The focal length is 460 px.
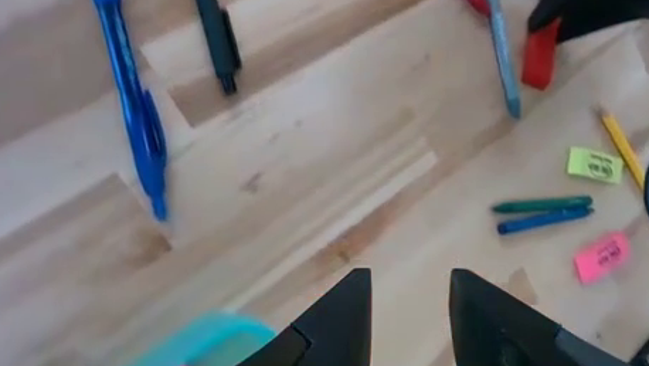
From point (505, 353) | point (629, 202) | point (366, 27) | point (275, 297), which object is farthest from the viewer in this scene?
point (629, 202)

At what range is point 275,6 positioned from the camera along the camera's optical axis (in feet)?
0.814

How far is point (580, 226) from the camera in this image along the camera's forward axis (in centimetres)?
31.4

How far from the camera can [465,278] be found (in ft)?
0.311

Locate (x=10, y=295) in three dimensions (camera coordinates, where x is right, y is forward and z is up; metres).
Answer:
(-0.133, 0.207, -0.048)

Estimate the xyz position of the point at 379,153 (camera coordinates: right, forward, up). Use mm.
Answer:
(32, 265, 16)

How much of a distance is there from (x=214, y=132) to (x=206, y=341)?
10.4 cm

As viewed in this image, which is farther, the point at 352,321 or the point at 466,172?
the point at 466,172

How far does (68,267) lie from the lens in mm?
214

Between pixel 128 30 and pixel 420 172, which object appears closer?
pixel 128 30

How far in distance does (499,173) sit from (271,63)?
0.522 ft

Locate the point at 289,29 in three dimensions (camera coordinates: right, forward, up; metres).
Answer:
(-0.017, 0.250, 0.080)

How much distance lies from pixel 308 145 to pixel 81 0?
119mm

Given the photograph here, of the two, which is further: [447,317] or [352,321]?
[447,317]

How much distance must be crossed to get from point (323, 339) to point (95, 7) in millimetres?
208

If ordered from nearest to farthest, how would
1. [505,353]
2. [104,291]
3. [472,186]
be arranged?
[505,353]
[104,291]
[472,186]

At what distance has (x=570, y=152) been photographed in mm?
311

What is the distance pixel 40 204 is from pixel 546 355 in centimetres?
21.6

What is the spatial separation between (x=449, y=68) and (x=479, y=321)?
9.06 inches

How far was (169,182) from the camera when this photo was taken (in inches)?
9.01

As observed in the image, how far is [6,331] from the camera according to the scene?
206 millimetres

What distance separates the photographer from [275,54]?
9.74 inches

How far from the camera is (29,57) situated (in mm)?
213
